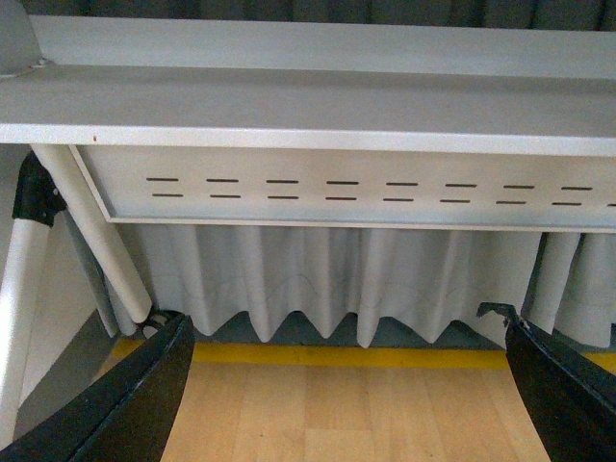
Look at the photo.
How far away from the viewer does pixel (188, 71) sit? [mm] Roughly 554 mm
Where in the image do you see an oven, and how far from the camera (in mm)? Not in this picture
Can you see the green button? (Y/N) N
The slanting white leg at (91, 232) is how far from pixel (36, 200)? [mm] Roughly 87 mm
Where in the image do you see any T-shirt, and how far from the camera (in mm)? Not in view
